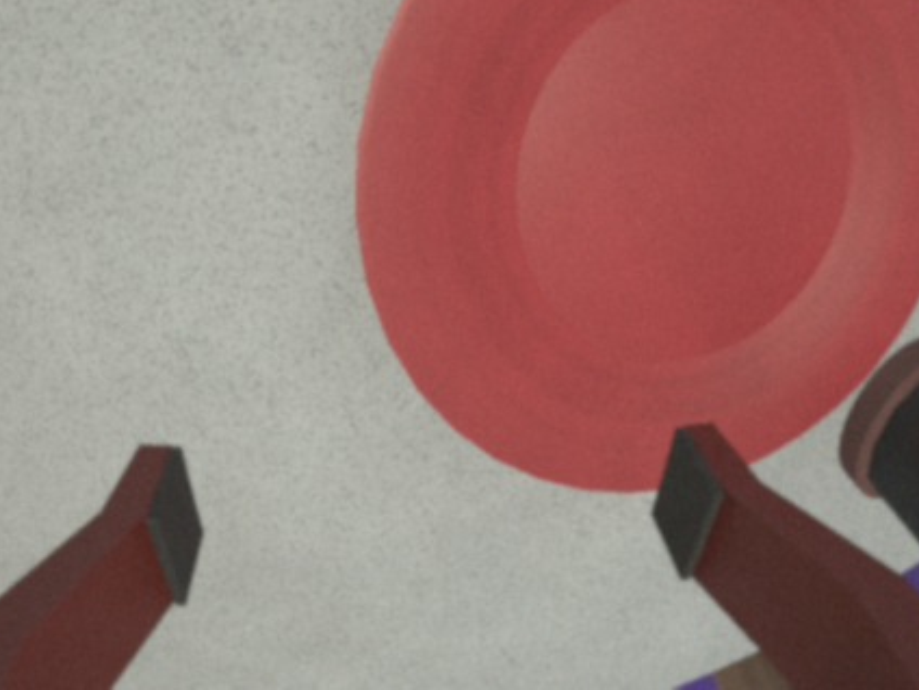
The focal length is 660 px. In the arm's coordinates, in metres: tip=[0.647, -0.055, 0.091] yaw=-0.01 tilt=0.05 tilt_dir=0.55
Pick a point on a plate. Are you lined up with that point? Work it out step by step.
Plate: at (655, 176)
Spot straight below the gripper: (397, 294)
Offset right in the picture: about 0.089 m
Offset up in the picture: about 0.032 m
Picture right, in the arm's axes = (cos(yaw), sin(yaw)) = (cos(-0.01), sin(-0.01)) = (1.000, -0.010)
Picture up, in the arm's axes = (-sin(yaw), cos(yaw)) = (0.010, 1.000)
Move = offset right * picture right + offset up * picture up = 0.089 * (1.000, -0.010) + 0.032 * (0.010, 1.000) = (0.089, 0.031) m
New position = tip + move = (0.647, -0.055) + (0.089, 0.031) = (0.736, -0.024) m
Distance to move = sqrt(0.089^2 + 0.031^2) = 0.094 m
Lined up (within 0.02 m)? 0.094 >= 0.02, so no
